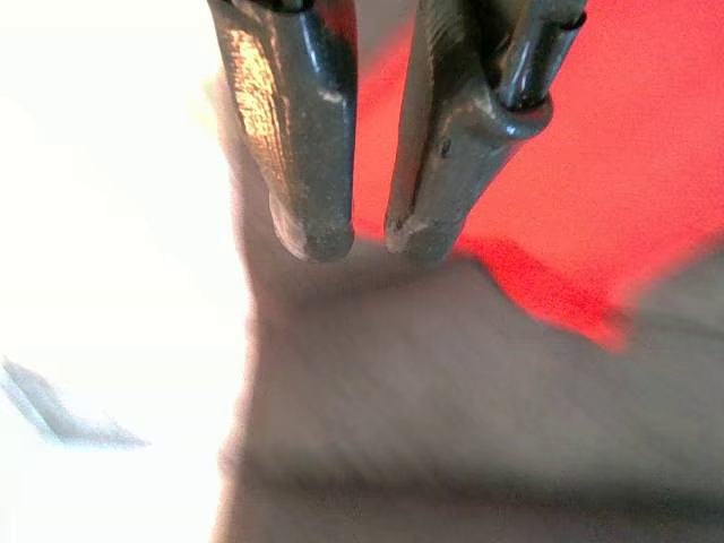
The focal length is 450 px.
is pixel (x=598, y=385) closer than 0.2 meters to the camera
a) No b) Yes
a

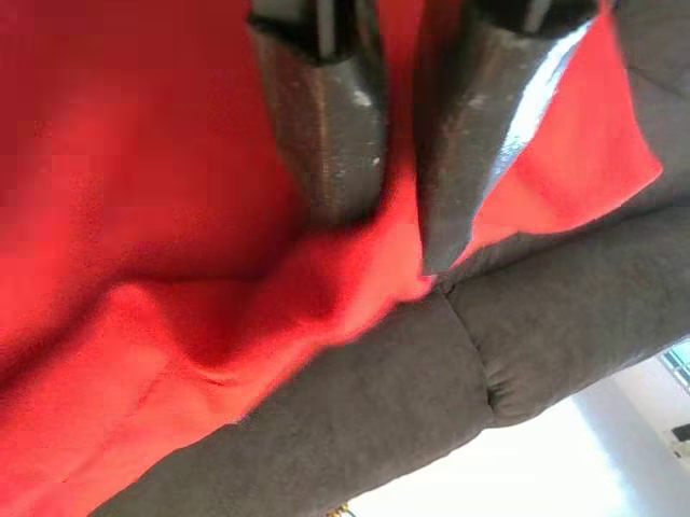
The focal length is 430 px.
is pixel (x=88, y=473) closer than 0.07 meters to the camera
a) Yes b) No
b

